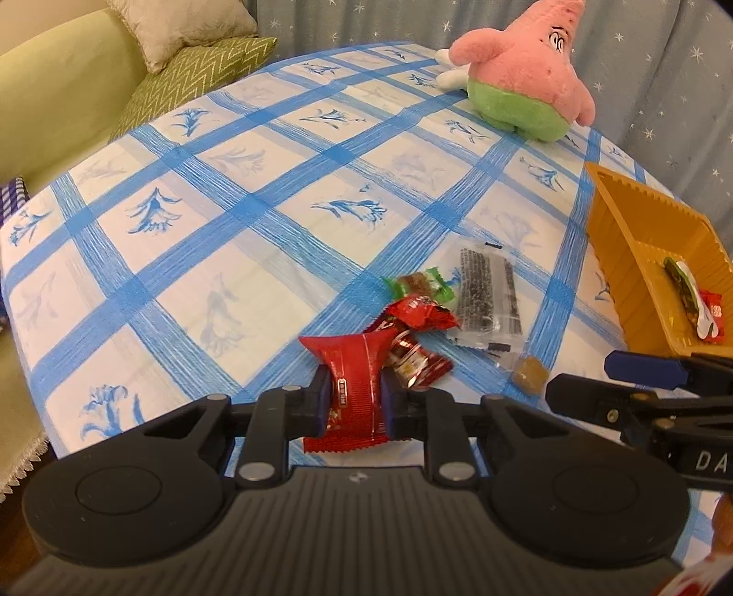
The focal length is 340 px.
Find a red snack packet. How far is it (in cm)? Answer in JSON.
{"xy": [354, 385], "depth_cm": 14.5}
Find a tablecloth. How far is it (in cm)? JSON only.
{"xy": [219, 257], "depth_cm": 22.3}
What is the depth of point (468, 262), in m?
0.23
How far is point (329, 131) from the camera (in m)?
0.33
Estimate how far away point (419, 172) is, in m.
0.31
